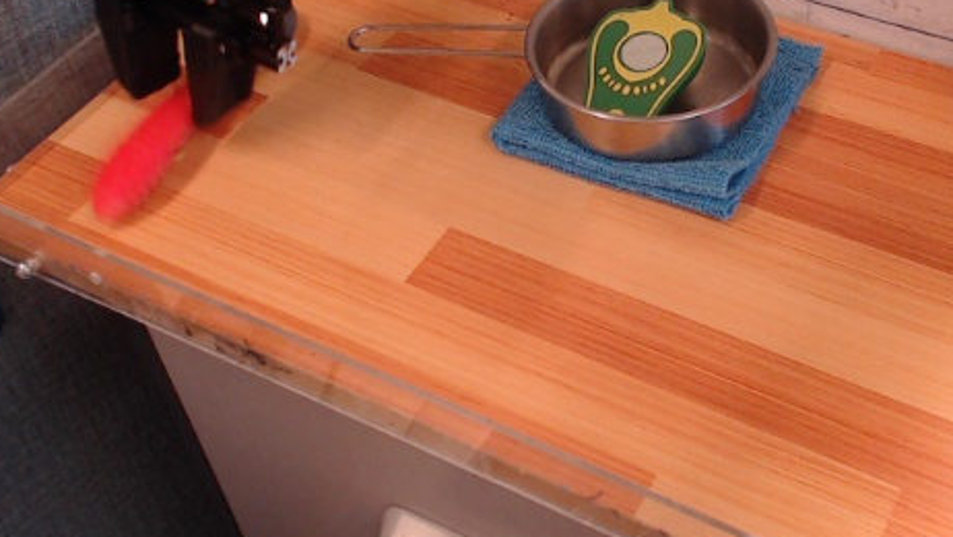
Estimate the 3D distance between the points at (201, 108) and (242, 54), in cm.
3.2
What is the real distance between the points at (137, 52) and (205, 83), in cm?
4.1
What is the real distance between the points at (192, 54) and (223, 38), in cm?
1.5
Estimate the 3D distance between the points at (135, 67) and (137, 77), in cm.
0.5
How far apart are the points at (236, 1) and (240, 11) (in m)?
0.014
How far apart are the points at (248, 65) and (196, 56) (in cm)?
2.9
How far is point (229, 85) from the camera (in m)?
0.494
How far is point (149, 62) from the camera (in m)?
0.503
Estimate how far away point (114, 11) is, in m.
0.475
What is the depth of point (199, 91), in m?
0.480
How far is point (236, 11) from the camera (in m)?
0.463
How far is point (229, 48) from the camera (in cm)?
46.9
